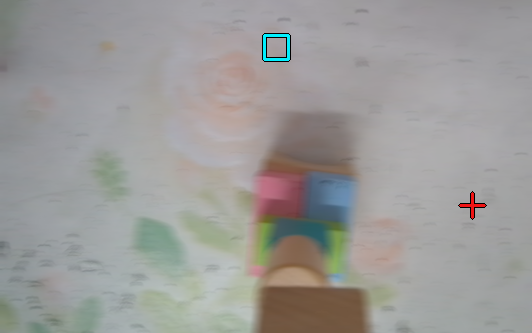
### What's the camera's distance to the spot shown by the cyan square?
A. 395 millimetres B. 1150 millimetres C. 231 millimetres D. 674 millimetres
C

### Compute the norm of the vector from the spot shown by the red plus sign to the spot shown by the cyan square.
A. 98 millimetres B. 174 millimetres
B

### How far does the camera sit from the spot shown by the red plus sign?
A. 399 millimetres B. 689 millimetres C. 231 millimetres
C

